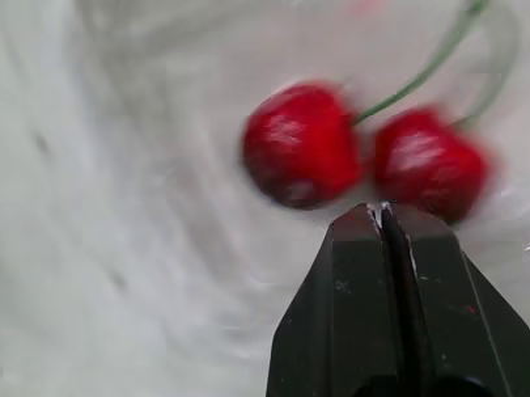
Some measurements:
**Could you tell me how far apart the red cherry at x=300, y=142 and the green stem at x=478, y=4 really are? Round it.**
roughly 2 inches

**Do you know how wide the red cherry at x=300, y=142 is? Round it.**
roughly 1 inch

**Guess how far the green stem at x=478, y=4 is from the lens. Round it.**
roughly 5 inches

